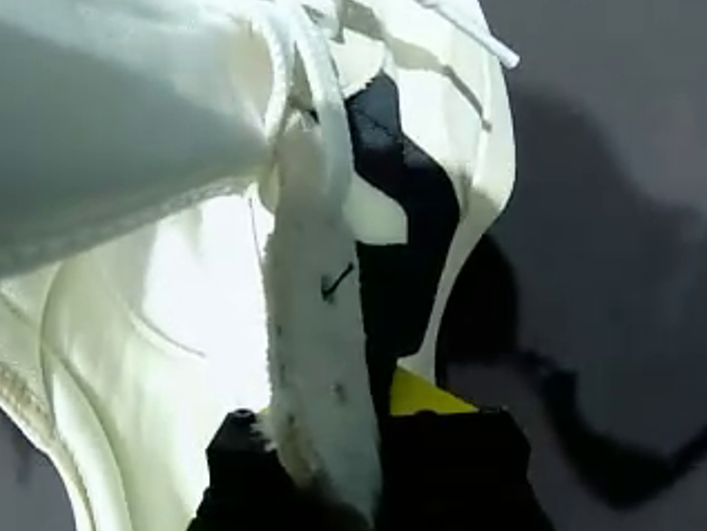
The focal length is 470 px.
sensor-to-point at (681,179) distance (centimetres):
17.8
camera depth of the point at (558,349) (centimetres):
19.2
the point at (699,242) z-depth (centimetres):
17.8
